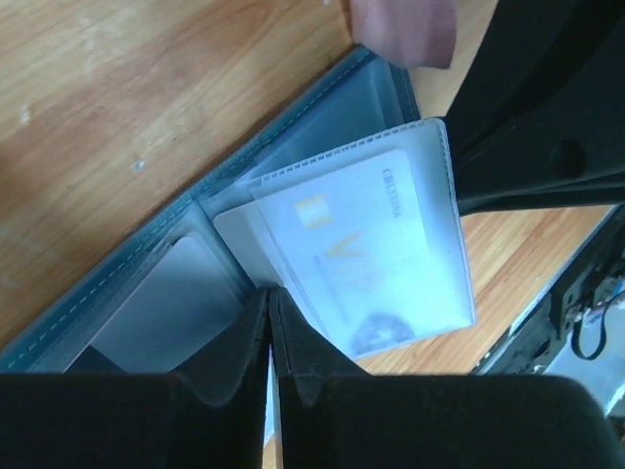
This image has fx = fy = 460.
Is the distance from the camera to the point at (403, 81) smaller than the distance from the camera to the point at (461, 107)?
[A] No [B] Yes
[A]
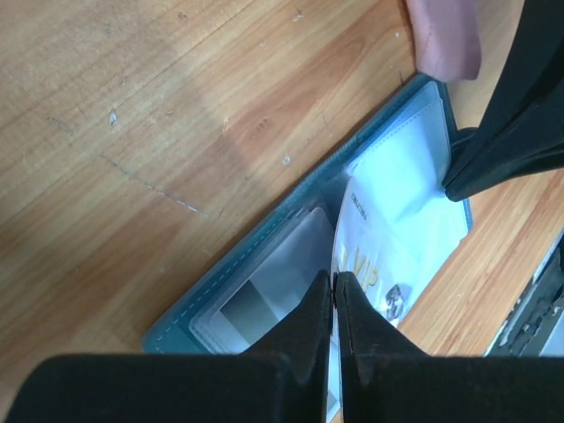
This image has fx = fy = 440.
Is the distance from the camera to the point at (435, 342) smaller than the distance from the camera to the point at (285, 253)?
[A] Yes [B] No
[B]
